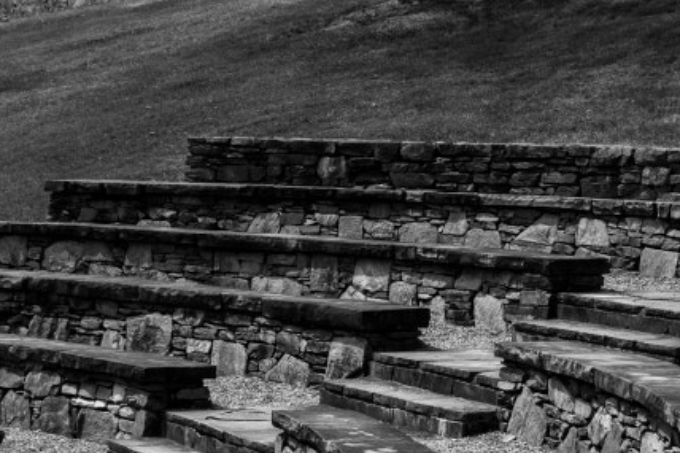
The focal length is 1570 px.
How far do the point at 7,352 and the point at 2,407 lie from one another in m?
0.42

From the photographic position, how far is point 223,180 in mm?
16612

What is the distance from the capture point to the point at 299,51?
2347 cm

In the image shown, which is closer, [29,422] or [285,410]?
[285,410]

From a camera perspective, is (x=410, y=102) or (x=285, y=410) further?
(x=410, y=102)

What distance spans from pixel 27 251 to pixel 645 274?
5.88 m

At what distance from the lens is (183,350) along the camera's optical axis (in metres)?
12.1

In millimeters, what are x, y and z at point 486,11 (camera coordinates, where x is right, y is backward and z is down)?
(2171, -23483, -3153)

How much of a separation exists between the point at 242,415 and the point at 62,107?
13.6 meters

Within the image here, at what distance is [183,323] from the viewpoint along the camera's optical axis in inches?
478

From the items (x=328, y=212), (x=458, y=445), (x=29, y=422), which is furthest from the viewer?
(x=328, y=212)

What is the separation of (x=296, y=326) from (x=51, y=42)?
62.8ft

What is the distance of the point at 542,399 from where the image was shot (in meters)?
8.58

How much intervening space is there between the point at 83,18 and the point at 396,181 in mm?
18454

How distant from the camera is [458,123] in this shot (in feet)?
60.0

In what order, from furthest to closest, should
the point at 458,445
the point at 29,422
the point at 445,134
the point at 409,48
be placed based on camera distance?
the point at 409,48 → the point at 445,134 → the point at 29,422 → the point at 458,445

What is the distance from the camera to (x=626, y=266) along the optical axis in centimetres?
1249

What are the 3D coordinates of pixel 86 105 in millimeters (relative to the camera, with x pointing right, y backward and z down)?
(-3616, -22631, -1714)

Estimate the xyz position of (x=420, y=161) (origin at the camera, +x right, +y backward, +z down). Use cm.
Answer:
(77, -1517, -62)

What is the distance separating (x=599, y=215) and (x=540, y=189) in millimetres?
1683

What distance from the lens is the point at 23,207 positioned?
1776cm

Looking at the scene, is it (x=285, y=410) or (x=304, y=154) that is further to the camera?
(x=304, y=154)

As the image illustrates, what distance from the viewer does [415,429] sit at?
8965 mm
